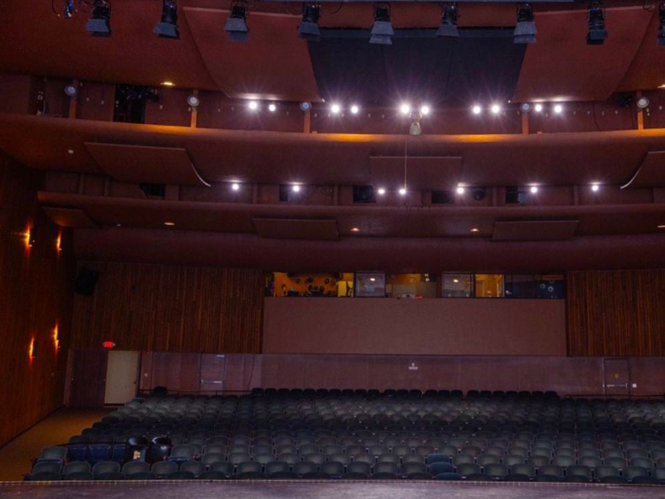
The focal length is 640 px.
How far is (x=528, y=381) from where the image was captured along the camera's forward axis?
54.5 feet

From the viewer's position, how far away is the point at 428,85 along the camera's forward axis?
937 cm

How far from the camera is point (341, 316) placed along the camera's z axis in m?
17.6

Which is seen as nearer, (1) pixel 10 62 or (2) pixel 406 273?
(1) pixel 10 62

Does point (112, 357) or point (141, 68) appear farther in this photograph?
point (112, 357)

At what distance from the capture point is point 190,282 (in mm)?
17630

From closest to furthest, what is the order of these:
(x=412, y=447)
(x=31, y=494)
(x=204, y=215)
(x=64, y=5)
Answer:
(x=31, y=494), (x=64, y=5), (x=412, y=447), (x=204, y=215)

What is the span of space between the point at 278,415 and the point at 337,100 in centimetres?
647

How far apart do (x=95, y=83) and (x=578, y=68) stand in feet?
26.8

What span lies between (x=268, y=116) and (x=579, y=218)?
22.7 feet

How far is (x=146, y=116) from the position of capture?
38.8ft

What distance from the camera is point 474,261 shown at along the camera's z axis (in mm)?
15585

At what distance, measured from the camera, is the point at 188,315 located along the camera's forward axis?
57.5ft

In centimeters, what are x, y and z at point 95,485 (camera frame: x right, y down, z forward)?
(-198, 202, 576)

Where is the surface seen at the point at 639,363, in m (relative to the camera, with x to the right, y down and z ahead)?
(8.10, 3.03, 15.88)

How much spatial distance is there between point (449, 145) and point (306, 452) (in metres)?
5.65

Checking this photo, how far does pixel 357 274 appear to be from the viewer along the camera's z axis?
58.5 feet

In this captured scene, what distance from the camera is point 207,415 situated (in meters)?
13.2

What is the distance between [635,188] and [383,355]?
798cm

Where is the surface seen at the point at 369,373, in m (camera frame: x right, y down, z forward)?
(1.08, 3.40, 17.47)

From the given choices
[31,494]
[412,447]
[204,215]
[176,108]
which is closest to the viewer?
[31,494]

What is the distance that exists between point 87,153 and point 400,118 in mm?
5792

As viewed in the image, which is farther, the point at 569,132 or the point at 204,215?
the point at 204,215
